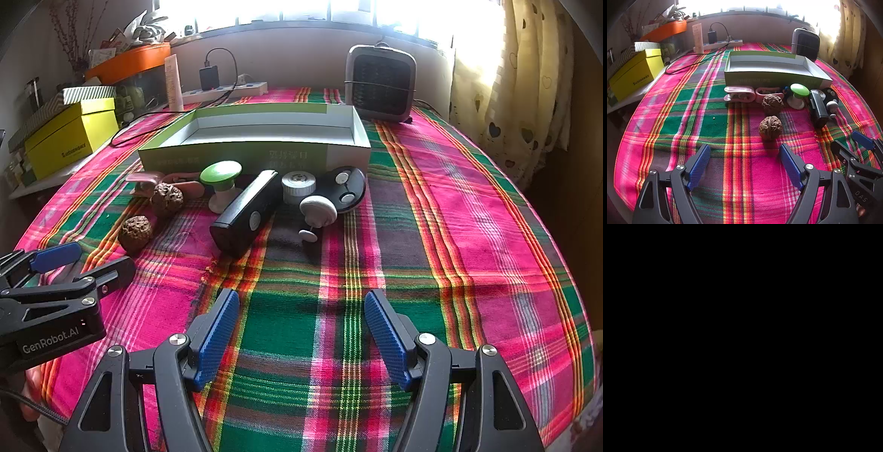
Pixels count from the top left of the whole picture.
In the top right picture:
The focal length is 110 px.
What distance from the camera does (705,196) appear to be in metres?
0.081

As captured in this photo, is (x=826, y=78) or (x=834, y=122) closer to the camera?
(x=834, y=122)

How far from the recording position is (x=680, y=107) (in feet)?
0.542

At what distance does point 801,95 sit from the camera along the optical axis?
13.8 centimetres

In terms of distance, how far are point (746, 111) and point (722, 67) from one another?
17.5 cm

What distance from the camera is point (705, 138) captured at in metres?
0.126

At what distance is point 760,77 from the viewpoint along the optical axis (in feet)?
0.564

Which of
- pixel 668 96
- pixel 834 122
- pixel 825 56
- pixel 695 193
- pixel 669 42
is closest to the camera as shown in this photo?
pixel 695 193

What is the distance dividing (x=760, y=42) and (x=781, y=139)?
0.645 m

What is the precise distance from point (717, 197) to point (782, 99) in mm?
170

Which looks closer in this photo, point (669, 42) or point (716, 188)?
point (716, 188)

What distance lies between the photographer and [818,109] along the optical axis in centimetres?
12.7

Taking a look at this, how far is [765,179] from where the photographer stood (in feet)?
0.312

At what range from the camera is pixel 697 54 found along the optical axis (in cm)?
34.1

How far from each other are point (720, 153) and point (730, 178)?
1.28 inches

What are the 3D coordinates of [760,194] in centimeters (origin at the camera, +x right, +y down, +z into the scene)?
(1.5, 7.7, 8.4)

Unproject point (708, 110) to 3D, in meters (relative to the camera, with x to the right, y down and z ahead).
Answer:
(-0.056, -0.010, 0.158)
